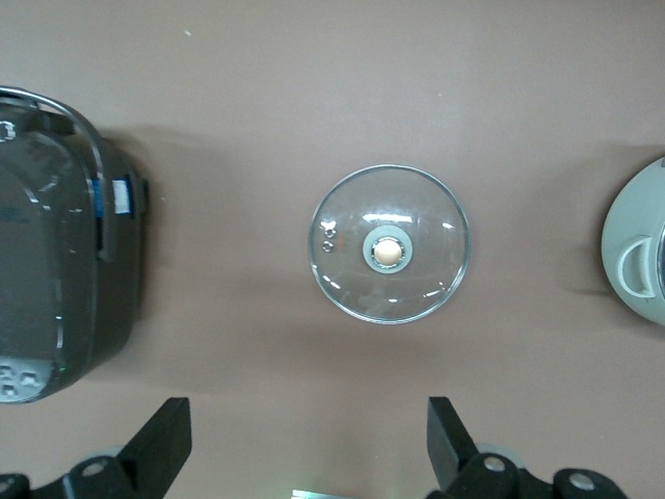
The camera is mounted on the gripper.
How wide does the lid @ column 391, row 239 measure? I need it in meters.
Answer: Looks like 0.236 m.
